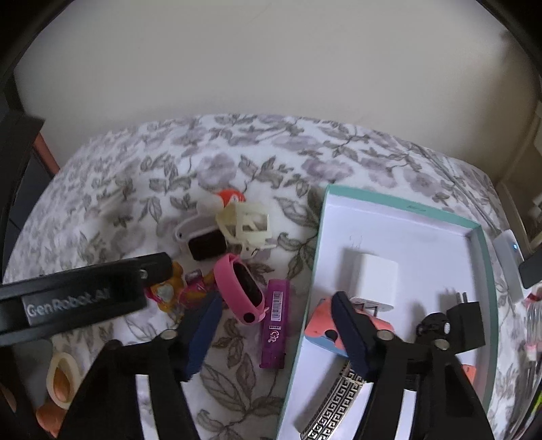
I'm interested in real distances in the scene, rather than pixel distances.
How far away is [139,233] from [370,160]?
0.342 metres

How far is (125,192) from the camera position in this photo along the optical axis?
0.911 feet

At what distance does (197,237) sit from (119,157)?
0.367 m

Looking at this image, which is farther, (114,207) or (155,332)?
(114,207)

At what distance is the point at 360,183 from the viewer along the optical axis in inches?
9.91

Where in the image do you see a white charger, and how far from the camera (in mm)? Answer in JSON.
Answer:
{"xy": [374, 278], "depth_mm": 158}

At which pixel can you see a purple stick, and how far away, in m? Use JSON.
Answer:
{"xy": [276, 327], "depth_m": 0.162}

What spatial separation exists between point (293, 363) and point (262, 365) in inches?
1.04

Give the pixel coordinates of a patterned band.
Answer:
(334,403)

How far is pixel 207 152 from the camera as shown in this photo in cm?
30.4

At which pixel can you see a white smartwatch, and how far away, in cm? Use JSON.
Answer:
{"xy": [203, 245], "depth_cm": 19.4}

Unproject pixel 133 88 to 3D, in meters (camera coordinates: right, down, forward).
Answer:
(-0.380, -0.405, 0.352)

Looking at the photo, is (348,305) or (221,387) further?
(221,387)

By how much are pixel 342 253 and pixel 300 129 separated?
238mm

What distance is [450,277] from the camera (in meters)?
0.175

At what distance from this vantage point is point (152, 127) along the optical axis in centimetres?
40.0

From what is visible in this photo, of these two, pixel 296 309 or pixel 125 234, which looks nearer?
pixel 296 309

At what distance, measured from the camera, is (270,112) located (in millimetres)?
368

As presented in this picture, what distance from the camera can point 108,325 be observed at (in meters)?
0.168

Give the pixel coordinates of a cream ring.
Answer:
(63,379)

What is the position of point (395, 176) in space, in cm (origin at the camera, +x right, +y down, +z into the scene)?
(17.7, -9.2, 25.9)

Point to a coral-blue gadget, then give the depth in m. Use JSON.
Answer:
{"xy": [324, 325], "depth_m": 0.142}

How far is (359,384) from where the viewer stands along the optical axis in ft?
0.405
